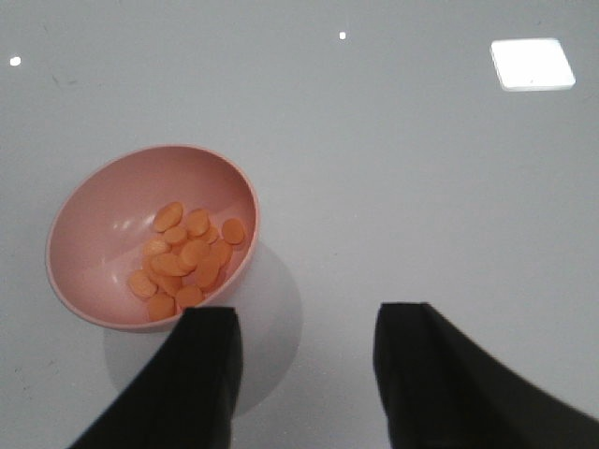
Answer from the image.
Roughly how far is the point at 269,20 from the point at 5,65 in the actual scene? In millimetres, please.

286 mm

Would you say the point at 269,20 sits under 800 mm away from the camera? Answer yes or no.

Yes

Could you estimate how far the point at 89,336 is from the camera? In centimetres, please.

32.0 cm

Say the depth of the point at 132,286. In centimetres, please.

32.5 cm

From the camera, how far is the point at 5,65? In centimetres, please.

49.3 cm

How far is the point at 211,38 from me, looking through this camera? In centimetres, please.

48.9 cm

